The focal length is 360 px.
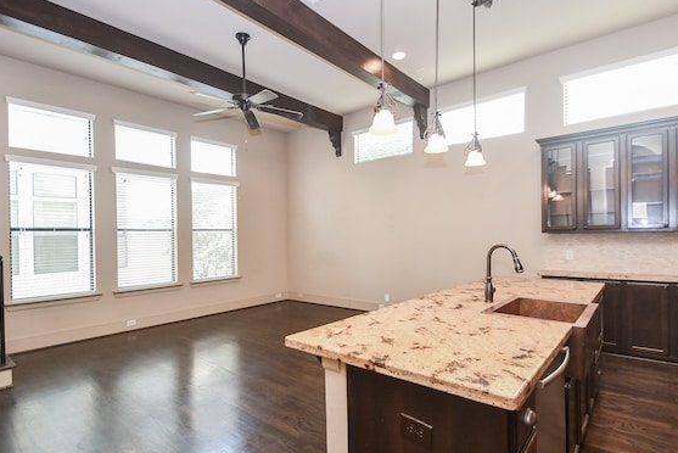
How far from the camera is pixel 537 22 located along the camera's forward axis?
3.92 m

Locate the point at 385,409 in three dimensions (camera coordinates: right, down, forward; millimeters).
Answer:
(164, 657, 1273)

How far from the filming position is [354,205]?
21.6 ft

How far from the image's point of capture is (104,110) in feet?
16.4

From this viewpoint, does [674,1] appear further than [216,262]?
No

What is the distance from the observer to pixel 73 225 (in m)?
4.73

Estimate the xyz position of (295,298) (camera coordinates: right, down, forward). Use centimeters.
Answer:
(-94, 154, 753)

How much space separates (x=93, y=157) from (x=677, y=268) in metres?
7.16

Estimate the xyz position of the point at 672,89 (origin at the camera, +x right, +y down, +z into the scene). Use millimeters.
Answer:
(3519, -1440, 3974)

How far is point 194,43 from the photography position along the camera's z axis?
13.3 ft

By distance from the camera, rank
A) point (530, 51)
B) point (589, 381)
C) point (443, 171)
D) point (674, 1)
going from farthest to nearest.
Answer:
1. point (443, 171)
2. point (530, 51)
3. point (674, 1)
4. point (589, 381)

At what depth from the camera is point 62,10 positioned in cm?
329

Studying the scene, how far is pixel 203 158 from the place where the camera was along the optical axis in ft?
20.5

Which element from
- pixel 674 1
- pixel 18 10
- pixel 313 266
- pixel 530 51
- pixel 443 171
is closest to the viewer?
pixel 18 10

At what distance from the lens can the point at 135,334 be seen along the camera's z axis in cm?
498

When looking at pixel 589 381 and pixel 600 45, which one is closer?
pixel 589 381

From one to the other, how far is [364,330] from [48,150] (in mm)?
5017

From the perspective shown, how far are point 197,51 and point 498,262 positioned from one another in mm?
4686

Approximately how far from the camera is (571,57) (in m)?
4.50

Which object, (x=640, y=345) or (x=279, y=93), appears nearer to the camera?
(x=640, y=345)

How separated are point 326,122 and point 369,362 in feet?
18.6

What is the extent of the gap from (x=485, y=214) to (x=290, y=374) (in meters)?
3.40

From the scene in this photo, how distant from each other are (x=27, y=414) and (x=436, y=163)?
17.9 feet
